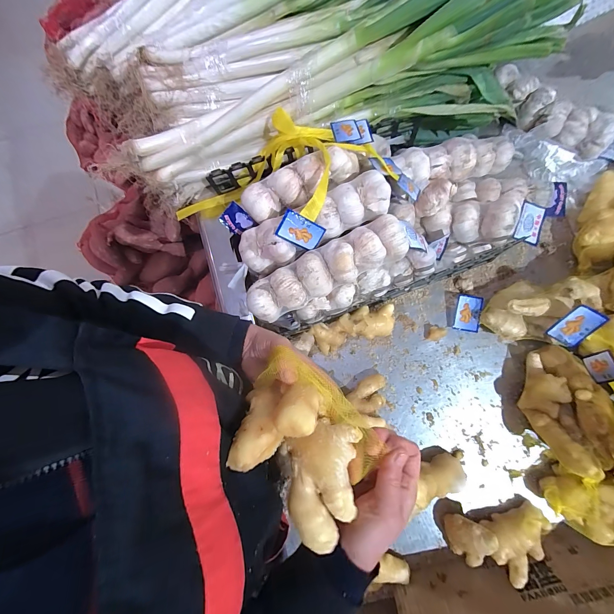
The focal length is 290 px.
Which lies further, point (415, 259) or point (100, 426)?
point (415, 259)

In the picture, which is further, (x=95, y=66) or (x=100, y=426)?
(x=95, y=66)

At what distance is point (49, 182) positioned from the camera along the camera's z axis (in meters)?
1.499

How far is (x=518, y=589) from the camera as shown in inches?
14.72

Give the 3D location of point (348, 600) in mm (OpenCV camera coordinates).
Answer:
(36, 257, 252)

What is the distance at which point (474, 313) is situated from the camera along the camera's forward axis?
0.480 metres

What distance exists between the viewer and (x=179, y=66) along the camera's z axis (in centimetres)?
48.0

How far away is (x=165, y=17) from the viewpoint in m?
0.499

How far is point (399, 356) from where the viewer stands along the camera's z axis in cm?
49.9

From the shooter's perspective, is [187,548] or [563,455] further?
[563,455]

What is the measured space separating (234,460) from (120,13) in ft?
2.361

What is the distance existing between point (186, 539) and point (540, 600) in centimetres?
46.2

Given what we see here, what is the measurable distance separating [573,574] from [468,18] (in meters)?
0.717

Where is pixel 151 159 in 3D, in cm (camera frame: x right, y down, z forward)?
(-25.9, -24.5, 47.9)

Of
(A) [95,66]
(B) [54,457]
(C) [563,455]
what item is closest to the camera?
(B) [54,457]

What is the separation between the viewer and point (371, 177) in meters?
0.381

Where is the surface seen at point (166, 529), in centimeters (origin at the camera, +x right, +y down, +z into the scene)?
(-8.6, 13.6, 17.6)

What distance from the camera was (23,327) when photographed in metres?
0.174

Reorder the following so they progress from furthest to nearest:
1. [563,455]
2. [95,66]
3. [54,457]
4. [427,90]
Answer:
[95,66]
[427,90]
[563,455]
[54,457]

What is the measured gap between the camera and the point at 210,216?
54.9cm

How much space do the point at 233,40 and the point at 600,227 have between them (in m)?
0.662

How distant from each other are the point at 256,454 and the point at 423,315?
0.374 metres

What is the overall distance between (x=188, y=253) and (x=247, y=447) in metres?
0.916
